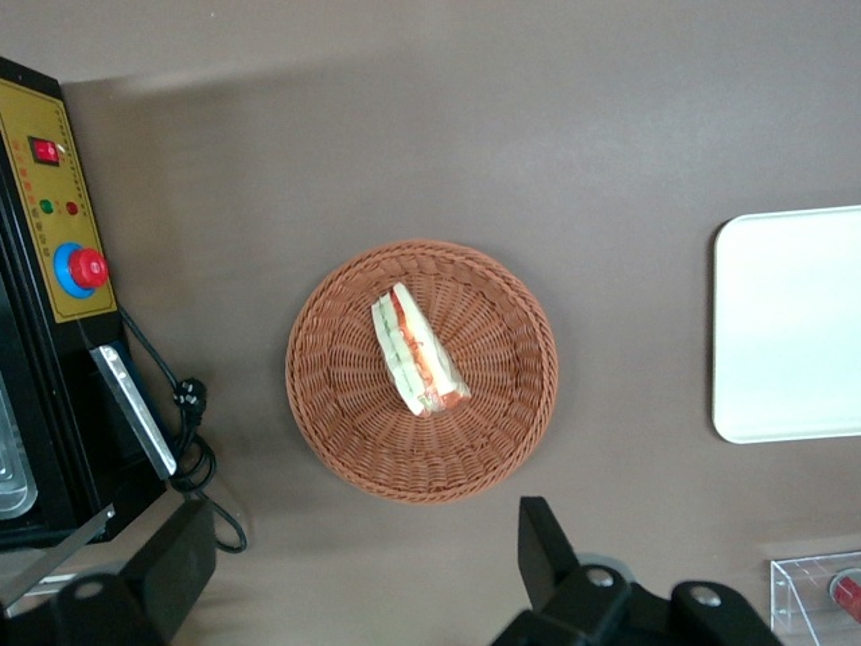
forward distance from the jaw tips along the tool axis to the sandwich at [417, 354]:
35.1 cm
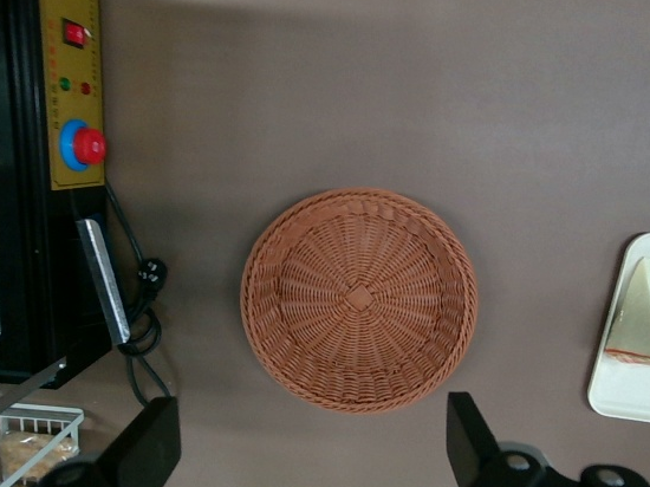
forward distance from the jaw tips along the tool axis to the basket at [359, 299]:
43.7 cm
